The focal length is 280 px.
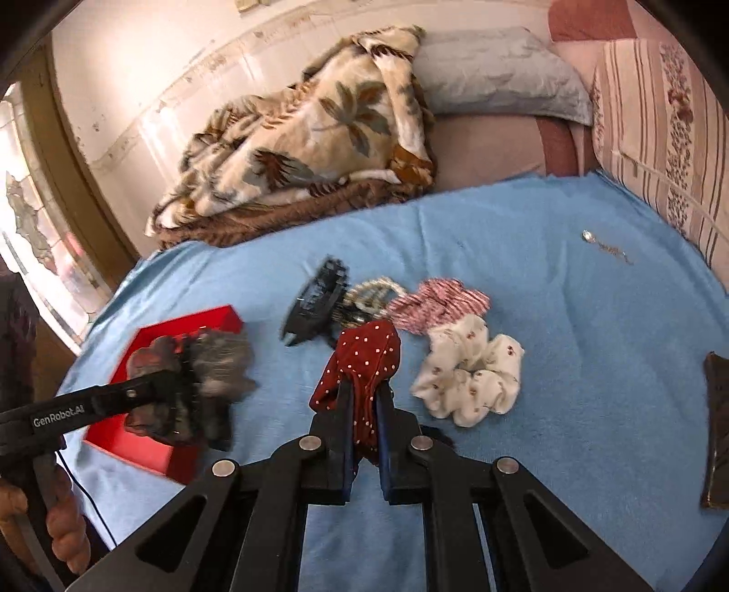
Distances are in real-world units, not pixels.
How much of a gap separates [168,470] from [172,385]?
10.8cm

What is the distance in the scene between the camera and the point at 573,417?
0.509 ft

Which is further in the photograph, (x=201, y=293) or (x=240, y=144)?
(x=240, y=144)

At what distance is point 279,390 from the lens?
0.878ft

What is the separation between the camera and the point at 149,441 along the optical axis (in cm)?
25.0

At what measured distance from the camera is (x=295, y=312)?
297 millimetres

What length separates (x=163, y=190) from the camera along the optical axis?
35.12 inches

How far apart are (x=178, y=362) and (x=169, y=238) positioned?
0.751m

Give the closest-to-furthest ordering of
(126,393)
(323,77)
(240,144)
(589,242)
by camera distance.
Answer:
(126,393)
(589,242)
(323,77)
(240,144)

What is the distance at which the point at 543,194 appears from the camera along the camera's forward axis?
0.381 metres

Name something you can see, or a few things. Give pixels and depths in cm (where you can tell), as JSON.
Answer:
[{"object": "flat dark brown clip", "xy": [718, 423]}, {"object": "red box", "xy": [219, 319]}, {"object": "red scrunchie", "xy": [369, 349], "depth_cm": 12.9}, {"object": "cream scrunchie", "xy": [470, 372], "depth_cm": 19.7}, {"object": "bed", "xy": [569, 409], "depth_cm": 16.1}, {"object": "plush leaf-print blanket", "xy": [309, 136], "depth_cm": 42.9}]

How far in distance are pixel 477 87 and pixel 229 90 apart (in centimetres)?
74.7

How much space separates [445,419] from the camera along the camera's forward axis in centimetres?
19.8

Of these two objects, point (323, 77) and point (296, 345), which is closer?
point (296, 345)

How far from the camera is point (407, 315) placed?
0.847ft

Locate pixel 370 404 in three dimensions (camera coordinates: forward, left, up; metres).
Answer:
(0.105, -0.004, -0.035)

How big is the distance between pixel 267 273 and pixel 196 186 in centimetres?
41.2

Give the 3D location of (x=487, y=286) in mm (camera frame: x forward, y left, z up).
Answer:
(281, -138, 30)
